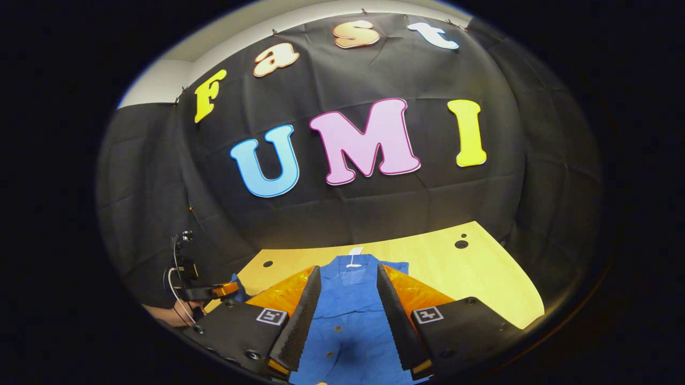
Prompt: how about pixel (405, 177), is it farther than 100 cm from the camera
(Y/N)
Response: N

Prompt: Work out how far pixel (474, 236) is from the camera's viewpoint. Give it in centimeters. Tell me briefly.
Response: It's 54 cm away.

Prompt: What depth would a depth sensor at the camera report for pixel (365, 148)? Give it in centimeters. Tell me briefly.
Response: Depth: 59 cm.

Prompt: Distance, pixel (372, 212) to pixel (474, 236)? Give it in centimeters. Tell me briefly.
Response: The distance is about 46 cm.

Prompt: i need the depth for pixel (313, 126)
Give it in centimeters. Tell me briefly.
Response: Its depth is about 58 cm.

Prompt: Checking: how far is pixel (470, 258) from my camera right now? Give it in centimeters. Tell me briefly.
Response: The camera is 44 cm from pixel (470, 258).

Prompt: Range to pixel (290, 120)? Give it in centimeters. Tell me briefly.
Response: Maybe 59 cm.

